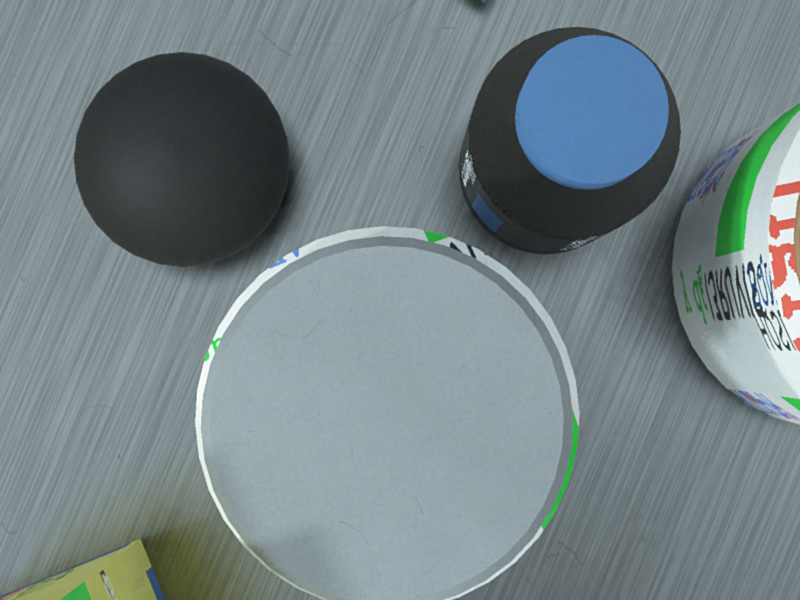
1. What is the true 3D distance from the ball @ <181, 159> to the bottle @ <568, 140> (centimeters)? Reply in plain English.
It comes to 10.5 centimeters.
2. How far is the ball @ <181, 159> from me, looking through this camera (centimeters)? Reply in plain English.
40.7 centimeters or so.
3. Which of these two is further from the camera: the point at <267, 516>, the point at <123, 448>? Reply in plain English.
Farther: the point at <123, 448>
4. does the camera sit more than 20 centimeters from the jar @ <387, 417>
yes
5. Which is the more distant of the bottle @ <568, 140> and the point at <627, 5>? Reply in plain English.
The farther one is the point at <627, 5>.
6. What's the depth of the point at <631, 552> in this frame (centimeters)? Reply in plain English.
About 45.8 centimeters.
